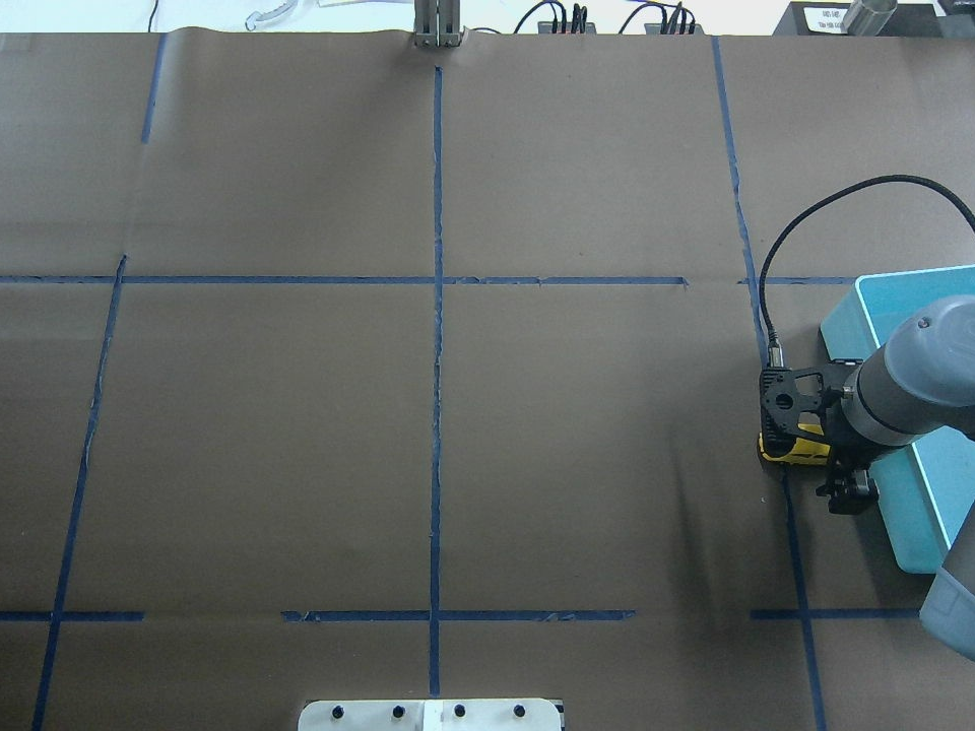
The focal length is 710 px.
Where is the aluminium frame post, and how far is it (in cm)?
(436, 22), 99.0 cm
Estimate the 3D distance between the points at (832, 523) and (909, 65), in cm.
69.4
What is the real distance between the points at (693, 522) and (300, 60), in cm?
81.9
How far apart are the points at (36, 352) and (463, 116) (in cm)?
62.7
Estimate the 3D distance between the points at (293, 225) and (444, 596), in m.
0.503
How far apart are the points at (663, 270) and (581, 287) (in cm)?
10.8
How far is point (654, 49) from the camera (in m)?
1.032
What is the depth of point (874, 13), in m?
1.076
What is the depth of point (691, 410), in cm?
84.2
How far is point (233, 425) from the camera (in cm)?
82.7
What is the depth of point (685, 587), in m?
0.768
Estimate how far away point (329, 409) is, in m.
0.838
